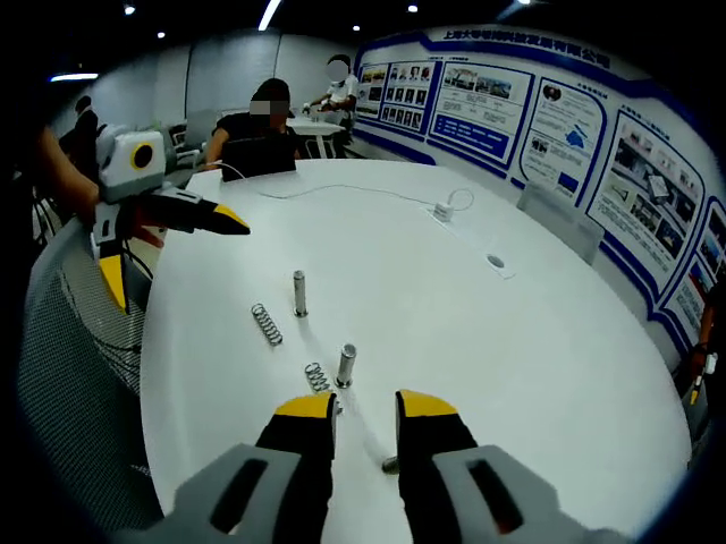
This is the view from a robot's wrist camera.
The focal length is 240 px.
Along the camera's viewing axis, the spot at (226, 248) is 33 cm out.
From the viewpoint of this photo, the spot at (356, 155) is 410 cm away.
Checking the spot at (214, 428) against the spot at (528, 236), the one with less depth is the spot at (214, 428).
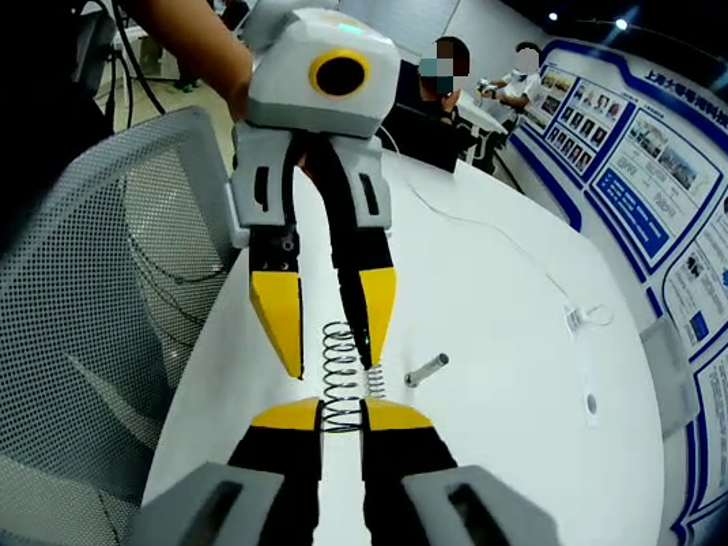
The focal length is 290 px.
Along the camera's viewing axis, the spot at (343, 125) is 14 cm out.
From the viewpoint of this photo, the spot at (215, 248) is 30 cm away.
Checking the spot at (163, 95) against the spot at (451, 217), the one with less depth is the spot at (451, 217).
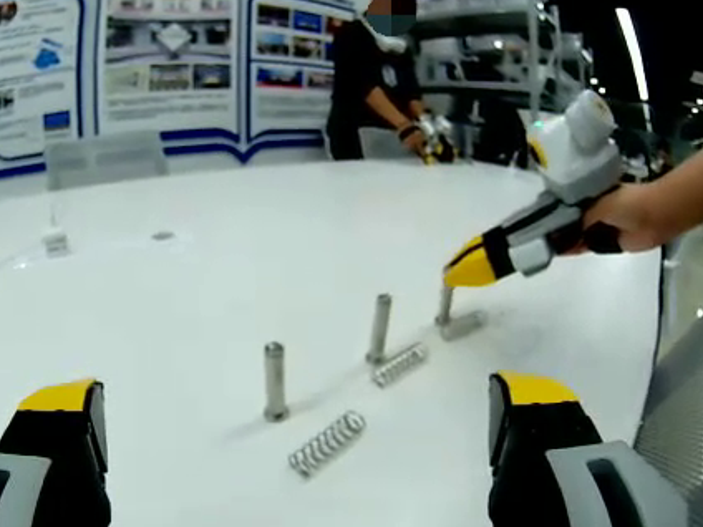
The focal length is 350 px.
Along the camera's viewing axis, the spot at (179, 486) is 15 cm out.
From the viewpoint of this photo, the spot at (426, 73) is 259 cm away.
Checking the spot at (300, 478) against the spot at (408, 319), the one with less depth is the spot at (300, 478).
